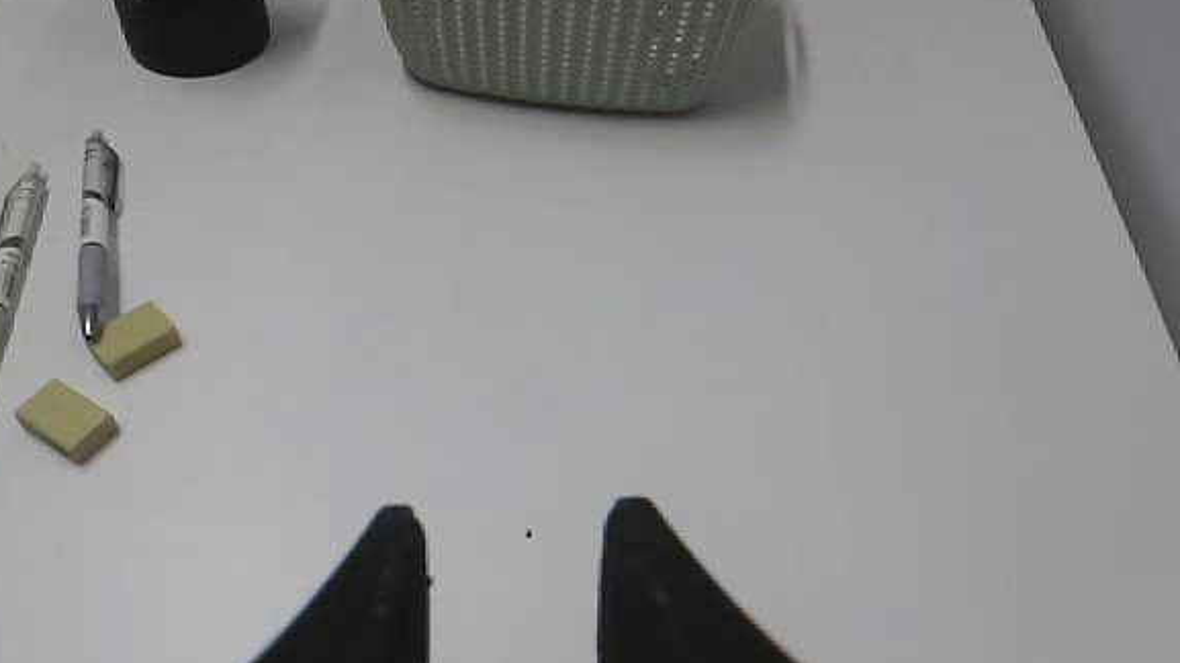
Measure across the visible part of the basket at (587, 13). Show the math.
True size ≈ 17.6 cm
Edges: (385, 16), (749, 16)
Apparent size = 749 − 385 = 364 px
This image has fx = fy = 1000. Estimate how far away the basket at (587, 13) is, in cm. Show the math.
Distance = focal length × true size ÷ apparent size = 1000 × 17.6 ÷ 364 = 48.4 cm
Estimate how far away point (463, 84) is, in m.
0.51
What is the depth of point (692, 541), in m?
0.37
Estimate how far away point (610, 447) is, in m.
0.39
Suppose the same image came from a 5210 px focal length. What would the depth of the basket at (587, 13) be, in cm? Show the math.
Distance = focal length × true size ÷ apparent size = 5210 × 17.6 ÷ 364 = 251.9 cm
